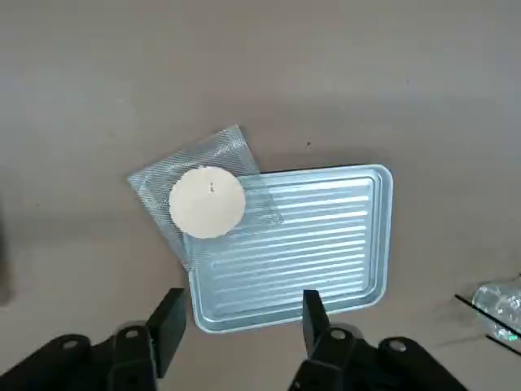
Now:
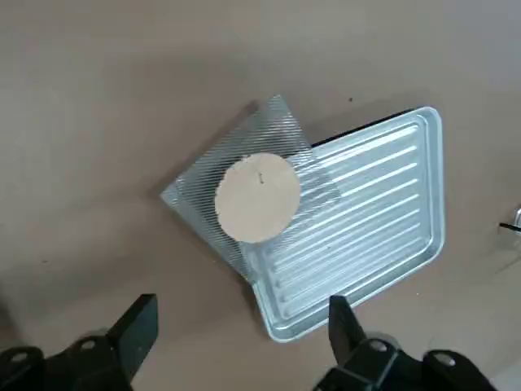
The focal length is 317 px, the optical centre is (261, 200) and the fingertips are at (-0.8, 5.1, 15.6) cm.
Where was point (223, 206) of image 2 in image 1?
[176, 201]
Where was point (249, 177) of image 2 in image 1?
[202, 183]
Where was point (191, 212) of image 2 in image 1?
[150, 198]
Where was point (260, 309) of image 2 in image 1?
[191, 295]
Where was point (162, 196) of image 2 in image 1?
[128, 180]
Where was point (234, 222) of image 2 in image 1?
[184, 217]
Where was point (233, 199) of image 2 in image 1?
[185, 198]
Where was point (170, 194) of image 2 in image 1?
[135, 179]
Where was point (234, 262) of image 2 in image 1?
[177, 249]
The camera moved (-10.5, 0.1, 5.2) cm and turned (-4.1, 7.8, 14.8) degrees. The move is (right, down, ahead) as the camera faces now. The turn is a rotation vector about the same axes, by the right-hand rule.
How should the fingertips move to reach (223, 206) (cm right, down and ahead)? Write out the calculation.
Same point in image 1: (176, 201)
Lens distortion: small
With the camera's turn undone = (176, 201) rotated by (4.1, -7.8, -14.8) degrees = (128, 206)
Shift in x = 128 − 223 = -95 px
Pixels from centre = 128 − 261 = -133 px
Depth = (focal length × move right − pixels from centre × move ahead) ÷ shift = (317 × (-10.5) − (-133) × 5.2) ÷ (-95) = (-3328.5 − (-691.6)) ÷ (-95) = -2636.9 ÷ (-95) = 27.8 cm
Right of the camera = (x − centre x) × depth ÷ focal length = (223 − 261) × 27.8 ÷ 317 = -3.3 cm
Down from the camera = (y − centre y) × depth ÷ focal length = (206 − 200) × 27.8 ÷ 317 = 0.5 cm
From the fingertips = (right, down, depth) − fingertips = (-3.3, 0.5, 27.8) − (-0.8, 5.1, 15.6) = (-2.5, -4.6, 12.2) cm
Between the fingers? no
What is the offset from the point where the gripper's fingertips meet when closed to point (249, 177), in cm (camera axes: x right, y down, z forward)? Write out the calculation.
Same point in image 1: (202, 183)
Lens distortion: small
With the camera's turn undone = (202, 183) rotated by (4.1, -7.8, -14.8) degrees = (150, 181)
Shift in x = 150 − 249 = -99 px
Pixels from centre = 150 − 261 = -111 px
Depth = (focal length × move right − pixels from centre × move ahead) ÷ shift = (317 × (-10.5) − (-111) × 5.2) ÷ (-99) = (-3328.5 − (-577.2)) ÷ (-99) = -2751.3 ÷ (-99) = 27.8 cm
Right of the camera = (x − centre x) × depth ÷ focal length = (249 − 261) × 27.8 ÷ 317 = -1.1 cm
Down from the camera = (y − centre y) × depth ÷ focal length = (177 − 200) × 27.8 ÷ 317 = -2.0 cm
From the fingertips = (right, down, depth) − fingertips = (-1.1, -2.0, 27.8) − (-0.8, 5.1, 15.6) = (-0.3, -7.1, 12.2) cm
Between the fingers? no
